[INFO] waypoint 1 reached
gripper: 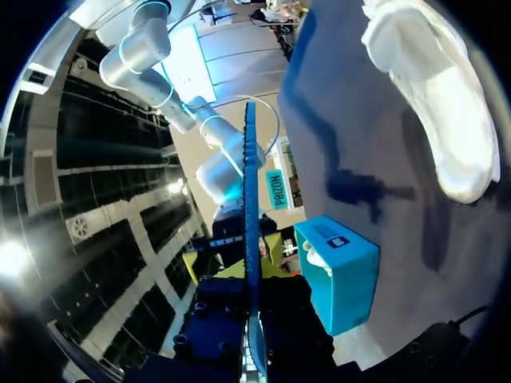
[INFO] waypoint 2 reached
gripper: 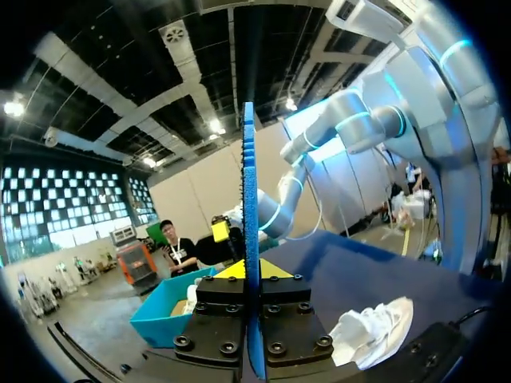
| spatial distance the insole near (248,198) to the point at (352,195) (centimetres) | 264 |
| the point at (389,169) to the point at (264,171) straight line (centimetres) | 220 |
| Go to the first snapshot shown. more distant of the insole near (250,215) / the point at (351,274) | point at (351,274) |
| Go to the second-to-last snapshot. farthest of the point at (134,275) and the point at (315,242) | point at (134,275) |
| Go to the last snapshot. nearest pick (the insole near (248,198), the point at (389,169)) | insole near (248,198) |
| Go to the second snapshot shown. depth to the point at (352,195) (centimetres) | 226 |
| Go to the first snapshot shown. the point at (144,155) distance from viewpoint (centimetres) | 472 |
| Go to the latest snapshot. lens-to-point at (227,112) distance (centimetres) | 600 |
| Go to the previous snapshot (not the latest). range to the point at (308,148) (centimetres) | 67 |
